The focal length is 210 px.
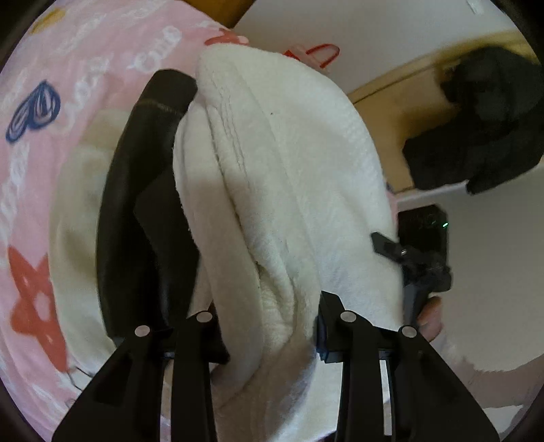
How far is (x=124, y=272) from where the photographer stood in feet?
0.44

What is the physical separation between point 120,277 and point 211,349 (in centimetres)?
12.4

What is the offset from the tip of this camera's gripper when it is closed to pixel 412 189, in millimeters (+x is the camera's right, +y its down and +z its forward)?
(1093, -309, 1218)

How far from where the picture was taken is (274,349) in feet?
0.23

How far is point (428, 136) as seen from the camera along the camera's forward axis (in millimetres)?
841

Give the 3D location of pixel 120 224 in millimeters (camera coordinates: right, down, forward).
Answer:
(-127, 1, 140)

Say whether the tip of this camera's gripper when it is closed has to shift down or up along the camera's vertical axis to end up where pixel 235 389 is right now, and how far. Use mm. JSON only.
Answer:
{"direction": "down", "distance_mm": 31}

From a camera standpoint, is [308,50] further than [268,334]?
Yes

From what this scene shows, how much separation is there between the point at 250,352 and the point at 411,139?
130.0 cm

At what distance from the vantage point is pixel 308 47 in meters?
0.82

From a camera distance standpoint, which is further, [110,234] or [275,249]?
[110,234]

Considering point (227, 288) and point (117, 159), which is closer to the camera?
point (227, 288)

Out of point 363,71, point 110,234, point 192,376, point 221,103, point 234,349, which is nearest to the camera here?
point 192,376

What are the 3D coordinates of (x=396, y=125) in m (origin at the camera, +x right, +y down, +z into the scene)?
(0.756, -0.607, 1.011)

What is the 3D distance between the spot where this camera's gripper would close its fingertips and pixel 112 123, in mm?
260

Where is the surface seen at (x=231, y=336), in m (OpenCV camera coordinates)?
(-0.015, 0.041, 0.067)

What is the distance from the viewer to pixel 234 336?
0.220ft

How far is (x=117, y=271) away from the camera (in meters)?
0.13

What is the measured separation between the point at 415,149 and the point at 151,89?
122.6cm

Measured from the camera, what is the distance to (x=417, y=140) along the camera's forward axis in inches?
35.66

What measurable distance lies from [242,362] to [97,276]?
0.15 meters

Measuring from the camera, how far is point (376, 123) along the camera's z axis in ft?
3.53

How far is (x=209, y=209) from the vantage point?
0.271 feet

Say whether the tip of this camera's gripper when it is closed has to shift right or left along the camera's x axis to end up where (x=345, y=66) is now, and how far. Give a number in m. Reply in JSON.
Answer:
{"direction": "right", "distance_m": 0.393}

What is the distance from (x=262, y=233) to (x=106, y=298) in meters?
0.15

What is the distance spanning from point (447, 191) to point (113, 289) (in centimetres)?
179.7

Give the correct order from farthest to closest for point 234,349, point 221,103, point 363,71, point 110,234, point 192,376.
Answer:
point 363,71
point 110,234
point 221,103
point 234,349
point 192,376
